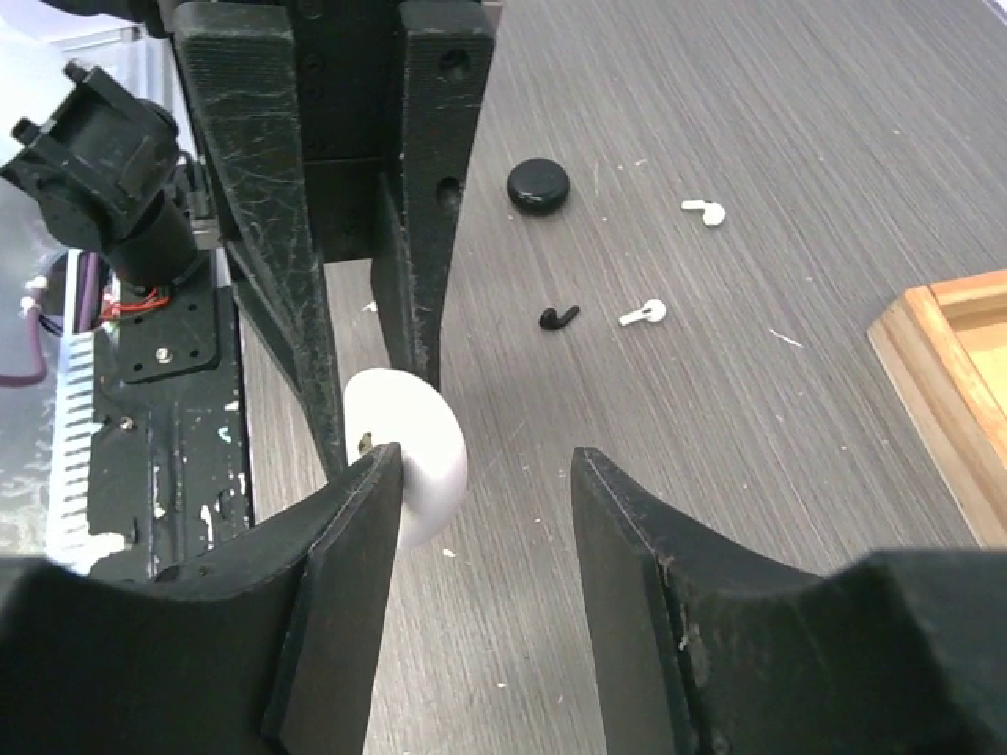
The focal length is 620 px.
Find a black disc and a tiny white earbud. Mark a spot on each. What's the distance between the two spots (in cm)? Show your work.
Black disc: at (540, 181), depth: about 47.2 cm
Tiny white earbud: at (652, 310), depth: about 43.1 cm
Gap in the image plane: about 12.8 cm
Depth gap = 47.2 - 43.1 = 4.1 cm
Distance = sqrt(gap in the image plane^2 + depth gap^2) = sqrt(12.8^2 + 4.1^2) = 13.4 cm
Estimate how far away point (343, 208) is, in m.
0.19
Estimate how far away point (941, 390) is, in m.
0.36
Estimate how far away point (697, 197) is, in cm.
48.1
